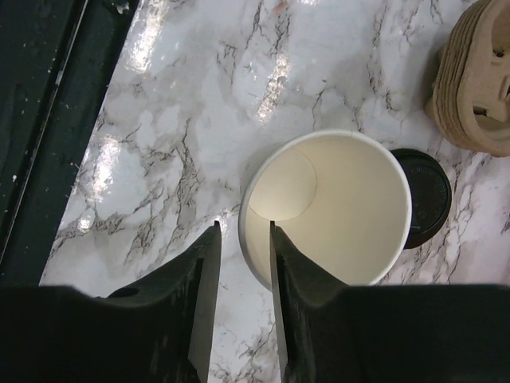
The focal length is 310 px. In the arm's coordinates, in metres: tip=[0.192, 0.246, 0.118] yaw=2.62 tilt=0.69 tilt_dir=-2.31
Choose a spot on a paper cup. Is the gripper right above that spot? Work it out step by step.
Paper cup: at (331, 187)
Going straight down, the gripper lands at: (244, 234)
Error right in the image ≈ 0.075 m
Error up in the image ≈ 0.008 m
Image right, in the arm's axes = (cos(yaw), sin(yaw)) = (cos(2.62), sin(2.62)) = (-0.867, 0.498)
Image up, in the arm's axes = (-sin(yaw), cos(yaw)) = (-0.498, -0.867)
Move = error right × image right + error up × image up = 0.075 × (-0.867, 0.498) + 0.008 × (-0.498, -0.867) = (-0.069, 0.030) m
Goal = tip + move = (0.192, 0.246) + (-0.069, 0.030) = (0.123, 0.276) m
Distance to move = √((-0.069)² + 0.030²) = 0.075 m
Lined up (within 0.02 m)? 0.075 ≥ 0.02, so no
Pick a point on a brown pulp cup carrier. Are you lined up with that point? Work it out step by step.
Brown pulp cup carrier: at (468, 105)
Going straight down, the gripper lands at: (244, 234)
Error right in the image ≈ 0.152 m
Error up in the image ≈ 0.063 m
Image right, in the arm's axes = (cos(yaw), sin(yaw)) = (cos(2.62), sin(2.62)) = (-0.867, 0.498)
Image up, in the arm's axes = (-sin(yaw), cos(yaw)) = (-0.498, -0.867)
Move = error right × image right + error up × image up = 0.152 × (-0.867, 0.498) + 0.063 × (-0.498, -0.867) = (-0.163, 0.021) m
Goal = tip + move = (0.192, 0.246) + (-0.163, 0.021) = (0.029, 0.267) m
Distance to move = √((-0.163)² + 0.021²) = 0.164 m
Lined up (within 0.02 m)? 0.164 ≥ 0.02, so no
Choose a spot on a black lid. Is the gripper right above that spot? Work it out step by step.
Black lid: at (429, 183)
Going straight down, the gripper lands at: (244, 234)
Error right in the image ≈ 0.171 m
Error up in the image ≈ 0.002 m
Image right, in the arm's axes = (cos(yaw), sin(yaw)) = (cos(2.62), sin(2.62)) = (-0.867, 0.498)
Image up, in the arm's axes = (-sin(yaw), cos(yaw)) = (-0.498, -0.867)
Move = error right × image right + error up × image up = 0.171 × (-0.867, 0.498) + 0.002 × (-0.498, -0.867) = (-0.149, 0.083) m
Goal = tip + move = (0.192, 0.246) + (-0.149, 0.083) = (0.043, 0.329) m
Distance to move = √((-0.149)² + 0.083²) = 0.171 m
Lined up (within 0.02 m)? 0.171 ≥ 0.02, so no
